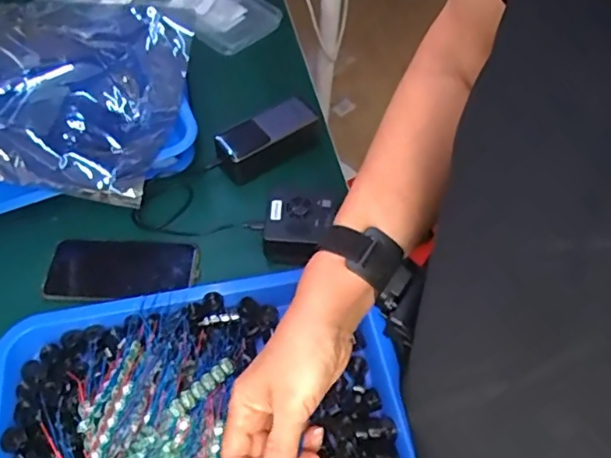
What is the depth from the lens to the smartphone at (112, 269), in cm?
62.6
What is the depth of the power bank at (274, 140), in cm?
70.1
